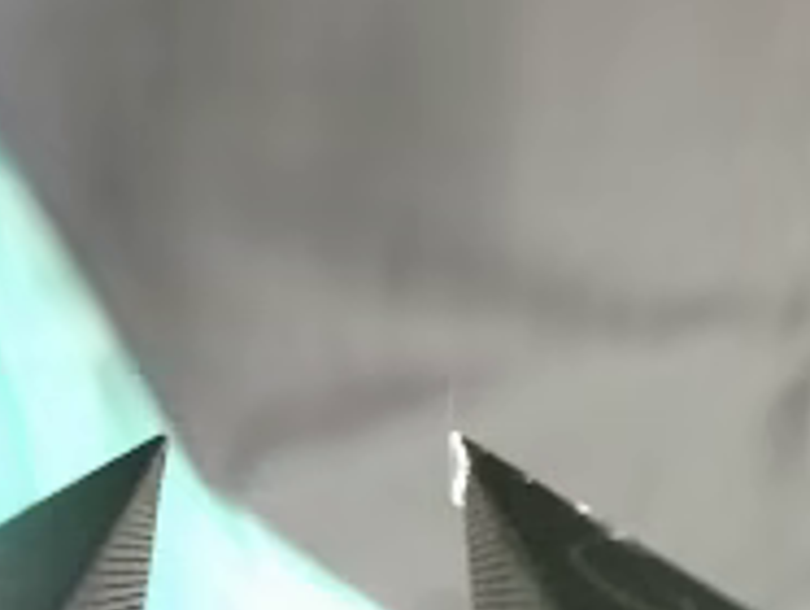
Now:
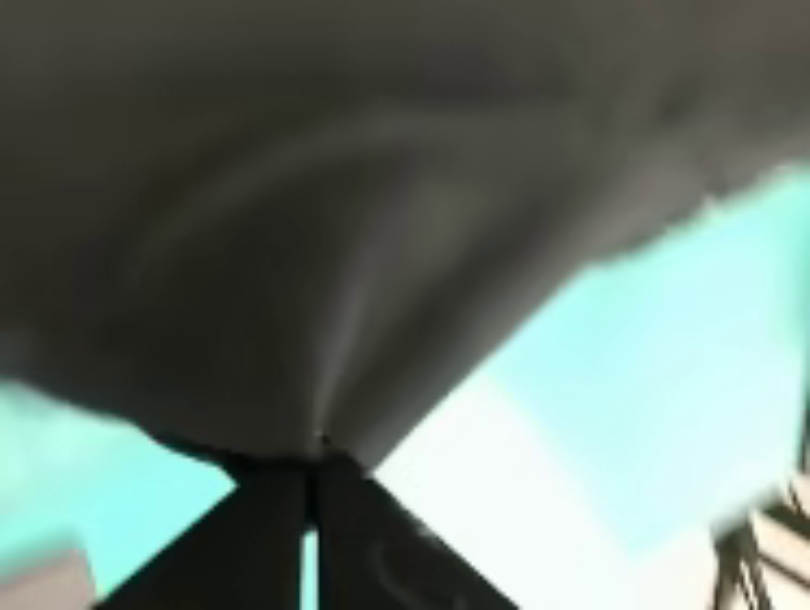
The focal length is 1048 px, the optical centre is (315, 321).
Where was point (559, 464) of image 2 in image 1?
out of view
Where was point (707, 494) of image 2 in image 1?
out of view
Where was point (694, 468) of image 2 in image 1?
out of view
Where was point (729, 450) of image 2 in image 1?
out of view
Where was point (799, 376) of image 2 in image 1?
out of view
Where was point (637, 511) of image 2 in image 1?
out of view
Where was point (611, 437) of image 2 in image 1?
out of view
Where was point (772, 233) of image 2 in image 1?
out of view
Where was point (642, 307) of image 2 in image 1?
out of view
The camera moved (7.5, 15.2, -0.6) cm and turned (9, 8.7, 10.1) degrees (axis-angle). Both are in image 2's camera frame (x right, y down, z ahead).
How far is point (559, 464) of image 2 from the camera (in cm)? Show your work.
Match in image 1: out of view, so can't triangulate
Depth by eye ≈ 47.0 cm
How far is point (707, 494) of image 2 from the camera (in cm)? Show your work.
Match in image 1: out of view, so can't triangulate
Depth by eye ≈ 54.0 cm
